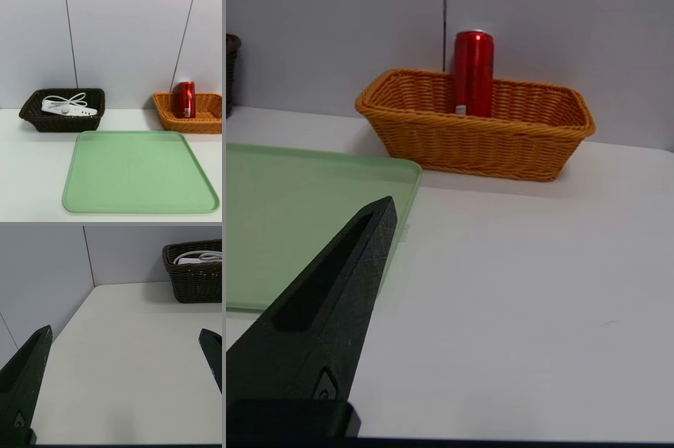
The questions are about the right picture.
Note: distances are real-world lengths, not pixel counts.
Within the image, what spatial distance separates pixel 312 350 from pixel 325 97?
678 millimetres

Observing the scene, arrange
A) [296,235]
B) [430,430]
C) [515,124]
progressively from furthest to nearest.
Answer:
[515,124]
[296,235]
[430,430]

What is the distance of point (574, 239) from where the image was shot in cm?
42.7

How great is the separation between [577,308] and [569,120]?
327 millimetres

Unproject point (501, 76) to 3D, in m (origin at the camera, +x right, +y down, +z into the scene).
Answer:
(0.082, -0.231, 0.625)

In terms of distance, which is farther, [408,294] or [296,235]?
[296,235]

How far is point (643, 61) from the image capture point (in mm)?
579

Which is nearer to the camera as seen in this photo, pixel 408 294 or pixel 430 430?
pixel 430 430

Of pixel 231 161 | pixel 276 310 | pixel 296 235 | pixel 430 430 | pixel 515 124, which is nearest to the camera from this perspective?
pixel 276 310

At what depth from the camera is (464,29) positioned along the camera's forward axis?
1.958 feet

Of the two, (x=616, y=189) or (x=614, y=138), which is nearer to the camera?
(x=616, y=189)

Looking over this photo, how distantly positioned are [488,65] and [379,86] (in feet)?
0.492

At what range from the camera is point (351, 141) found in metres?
0.616

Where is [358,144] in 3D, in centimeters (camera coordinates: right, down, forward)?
(-12.7, -11.3, 60.4)

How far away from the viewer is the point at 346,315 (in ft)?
0.292

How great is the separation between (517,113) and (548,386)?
449 mm

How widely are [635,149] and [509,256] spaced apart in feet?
1.268

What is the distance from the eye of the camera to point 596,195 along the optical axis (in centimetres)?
50.9

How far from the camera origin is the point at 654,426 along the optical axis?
251 mm

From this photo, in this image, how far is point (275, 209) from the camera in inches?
17.94

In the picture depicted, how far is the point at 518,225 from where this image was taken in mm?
445

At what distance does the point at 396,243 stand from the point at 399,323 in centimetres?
10.1

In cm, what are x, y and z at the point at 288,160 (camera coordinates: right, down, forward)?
(-20.2, -8.1, 55.1)
